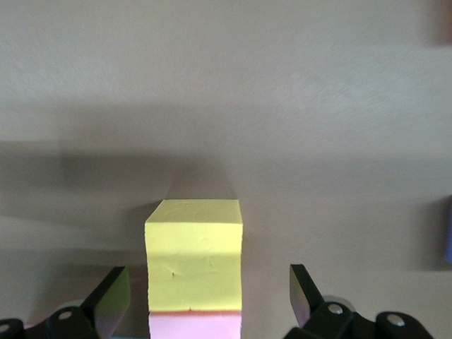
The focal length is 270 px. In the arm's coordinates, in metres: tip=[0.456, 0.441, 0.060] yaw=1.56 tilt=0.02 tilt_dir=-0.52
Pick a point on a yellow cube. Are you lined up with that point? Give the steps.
Yellow cube: at (194, 264)
Going straight down, the gripper lands at: (210, 264)
Error right in the image ≈ -0.010 m
Error up in the image ≈ 0.000 m
Image right, in the arm's axes = (cos(yaw), sin(yaw)) = (cos(1.56), sin(1.56)) = (0.011, 1.000)
Image up, in the arm's axes = (-sin(yaw), cos(yaw)) = (-1.000, 0.011)
Move = error right × image right + error up × image up = -0.010 × (0.011, 1.000) + 0.000 × (-1.000, 0.011) = (0.000, -0.010) m
Goal = tip + move = (0.456, 0.441) + (0.000, -0.010) = (0.456, 0.431) m
Length of the move = √(0.000² + (-0.010)²) = 0.010 m
Lined up (within 0.02 m)? 0.010 < 0.02, so yes
